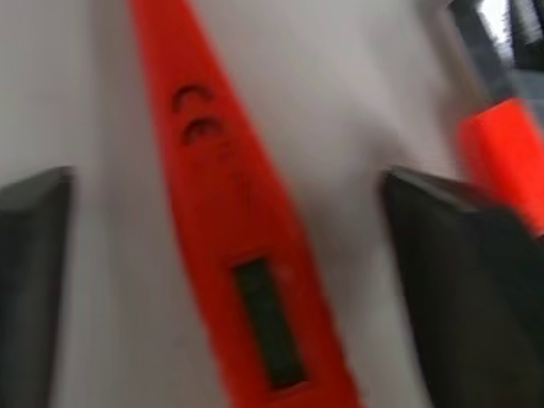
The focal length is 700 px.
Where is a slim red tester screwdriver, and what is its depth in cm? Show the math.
Pixel: (227, 245)
Endpoints: (170, 215), (281, 177)
Span in pixels = √((281 − 170)² + (215 − 177)²) = 117 px
Physical span ≈ 1.6 cm
Depth = focal length × physical span ÷ span in pixels = 700 × 1.6 ÷ 117 = 9.6 cm
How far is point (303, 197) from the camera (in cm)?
10.5
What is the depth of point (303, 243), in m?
0.10
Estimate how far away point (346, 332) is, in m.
0.10
